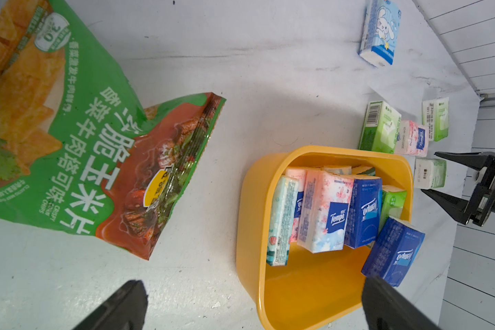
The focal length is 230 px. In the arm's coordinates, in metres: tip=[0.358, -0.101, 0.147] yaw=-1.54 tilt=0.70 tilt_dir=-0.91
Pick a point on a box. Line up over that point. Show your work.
Box: at (247, 242)
Going straight down, the gripper lands at: (171, 215)
Gap right in the image ≈ 0.062 m
Gap up in the image ≈ -0.030 m
Image right, in the arm's axes = (cos(yaw), sin(yaw)) = (cos(-1.54), sin(-1.54)) = (0.031, -1.000)
Image up, in the arm's axes = (-sin(yaw), cos(yaw)) = (1.000, 0.031)
Move = gap right · image right + gap up · image up = 0.062 · (0.031, -1.000) + (-0.030) · (1.000, 0.031) = (-0.028, -0.063) m
Target = tip + move = (0.358, -0.101) + (-0.028, -0.063) = (0.330, -0.164) m
Distance to move = √((-0.028)² + (-0.063)²) = 0.069 m
Already lined up (within 0.02 m)? 0.069 ≥ 0.02, so no
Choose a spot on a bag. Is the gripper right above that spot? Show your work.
Bag: at (78, 150)
Going straight down, the gripper lands at: (171, 215)
Gap right in the image ≈ -0.056 m
Gap up in the image ≈ 0.052 m
Image right, in the arm's axes = (cos(yaw), sin(yaw)) = (cos(-1.54), sin(-1.54)) = (0.031, -1.000)
Image up, in the arm's axes = (-sin(yaw), cos(yaw)) = (1.000, 0.031)
Move = gap right · image right + gap up · image up = -0.056 · (0.031, -1.000) + 0.052 · (1.000, 0.031) = (0.050, 0.058) m
Target = tip + move = (0.358, -0.101) + (0.050, 0.058) = (0.408, -0.043) m
Distance to move = √(0.050² + 0.058²) = 0.077 m
Lined up (within 0.02 m)? 0.077 ≥ 0.02, so no
